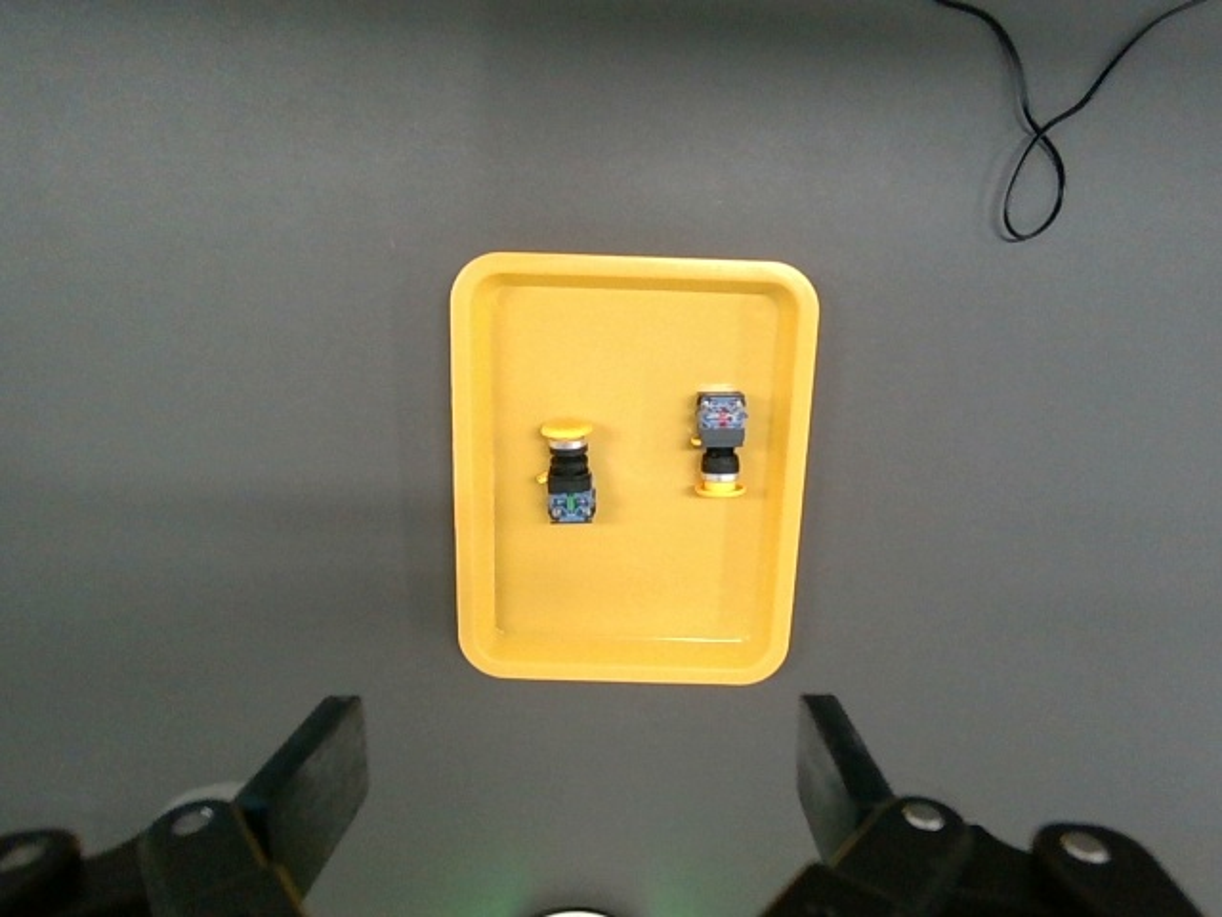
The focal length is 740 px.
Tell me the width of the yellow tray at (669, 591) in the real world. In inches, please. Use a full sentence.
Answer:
The width of the yellow tray at (669, 591) is 10.4 inches.
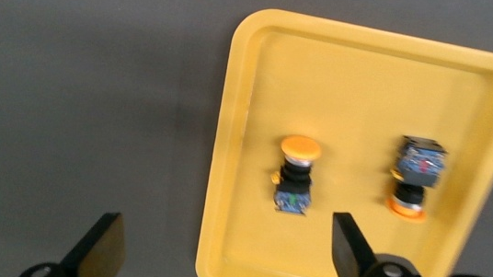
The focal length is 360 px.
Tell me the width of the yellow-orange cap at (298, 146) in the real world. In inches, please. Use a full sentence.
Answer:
The width of the yellow-orange cap at (298, 146) is 1.5 inches.
